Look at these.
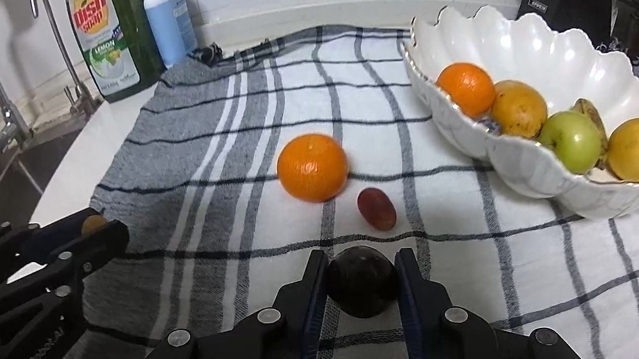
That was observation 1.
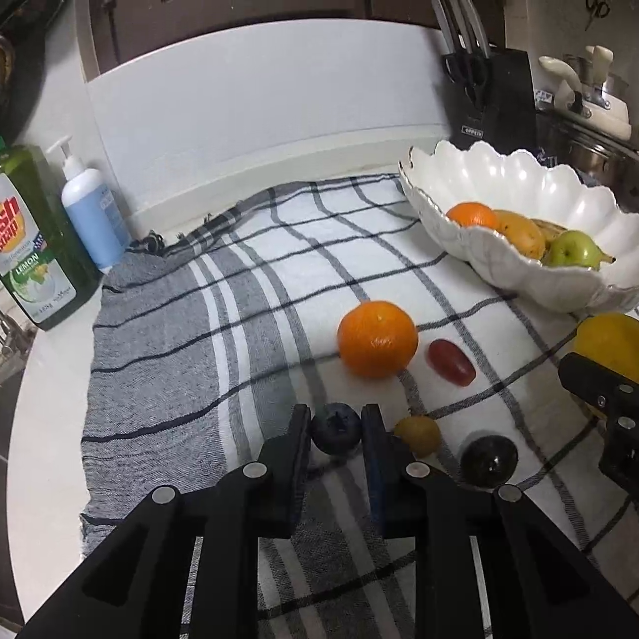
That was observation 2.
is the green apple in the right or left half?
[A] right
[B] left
[A]
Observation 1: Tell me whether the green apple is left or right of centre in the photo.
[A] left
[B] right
[B]
